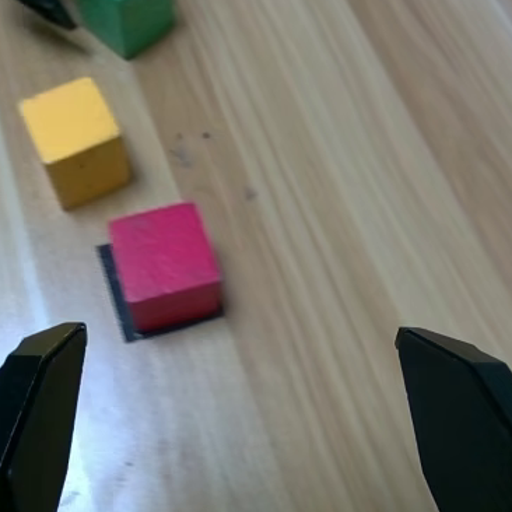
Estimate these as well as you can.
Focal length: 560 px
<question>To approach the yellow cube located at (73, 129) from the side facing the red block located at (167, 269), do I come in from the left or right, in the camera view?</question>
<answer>right</answer>
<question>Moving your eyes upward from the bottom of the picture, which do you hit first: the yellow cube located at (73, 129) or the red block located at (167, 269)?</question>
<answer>the red block</answer>
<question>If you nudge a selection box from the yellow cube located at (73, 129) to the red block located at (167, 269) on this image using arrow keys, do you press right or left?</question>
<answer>right</answer>
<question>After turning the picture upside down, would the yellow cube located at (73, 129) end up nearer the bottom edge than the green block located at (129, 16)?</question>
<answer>no</answer>
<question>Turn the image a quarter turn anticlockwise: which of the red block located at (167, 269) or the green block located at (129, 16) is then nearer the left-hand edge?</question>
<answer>the green block</answer>
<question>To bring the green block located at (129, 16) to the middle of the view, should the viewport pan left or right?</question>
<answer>left</answer>
